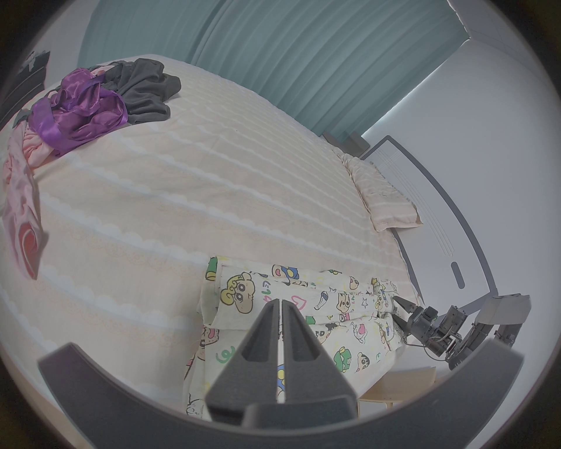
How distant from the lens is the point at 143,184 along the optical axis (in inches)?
6.62

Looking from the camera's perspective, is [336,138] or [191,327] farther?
[336,138]

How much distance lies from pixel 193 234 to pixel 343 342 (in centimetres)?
29.8

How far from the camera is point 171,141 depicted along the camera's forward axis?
23.6 cm

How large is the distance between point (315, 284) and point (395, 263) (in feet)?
2.125

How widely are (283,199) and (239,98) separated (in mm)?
658

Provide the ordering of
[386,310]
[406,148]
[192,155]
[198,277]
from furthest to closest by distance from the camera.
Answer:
1. [406,148]
2. [386,310]
3. [192,155]
4. [198,277]

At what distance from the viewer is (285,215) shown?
0.315 meters

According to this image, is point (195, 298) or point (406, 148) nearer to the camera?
point (195, 298)

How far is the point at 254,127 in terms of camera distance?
0.486 m

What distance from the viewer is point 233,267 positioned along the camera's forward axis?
164 mm

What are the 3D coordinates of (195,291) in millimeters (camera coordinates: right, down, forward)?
(-96, 76, 152)

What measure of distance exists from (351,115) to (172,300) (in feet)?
6.157

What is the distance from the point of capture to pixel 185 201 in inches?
7.87

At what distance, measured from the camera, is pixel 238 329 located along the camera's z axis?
131mm

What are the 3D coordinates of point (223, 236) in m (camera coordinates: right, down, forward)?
(-0.081, 0.017, 0.208)

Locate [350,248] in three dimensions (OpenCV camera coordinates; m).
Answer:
(0.204, 0.068, 0.411)

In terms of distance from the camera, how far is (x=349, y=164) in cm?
94.1

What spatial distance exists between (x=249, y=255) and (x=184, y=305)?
0.360 ft

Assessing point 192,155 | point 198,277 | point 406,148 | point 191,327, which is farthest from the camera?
point 406,148

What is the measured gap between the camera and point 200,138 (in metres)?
0.288

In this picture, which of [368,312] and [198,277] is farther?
[368,312]

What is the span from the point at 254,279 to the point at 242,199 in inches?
6.13
